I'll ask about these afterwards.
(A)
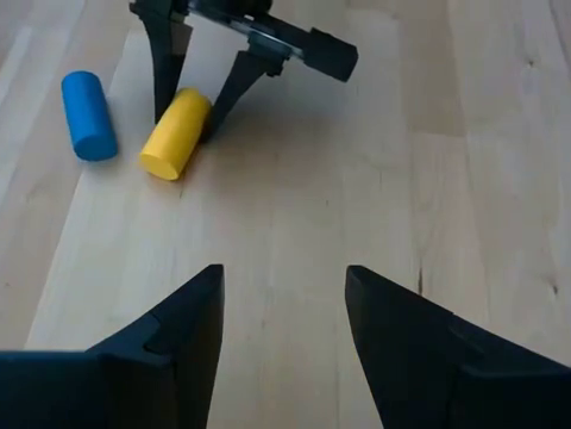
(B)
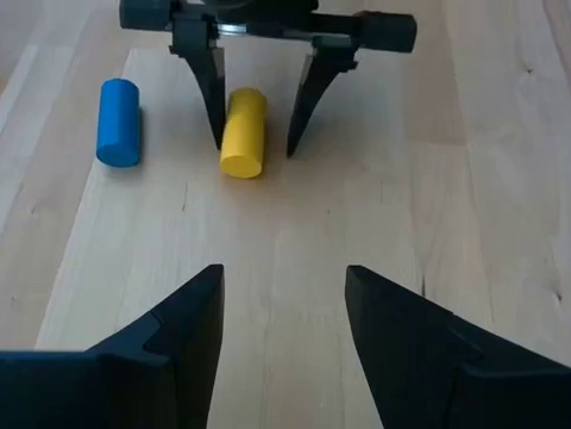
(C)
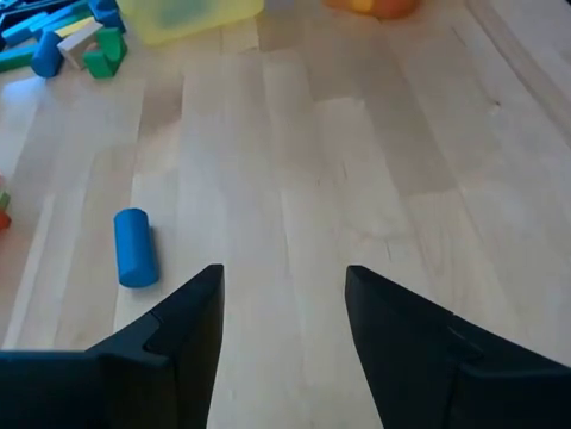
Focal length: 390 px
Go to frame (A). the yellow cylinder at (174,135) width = 3.0 cm
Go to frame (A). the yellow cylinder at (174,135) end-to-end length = 6.5 cm
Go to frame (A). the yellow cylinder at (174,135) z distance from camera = 25.9 cm
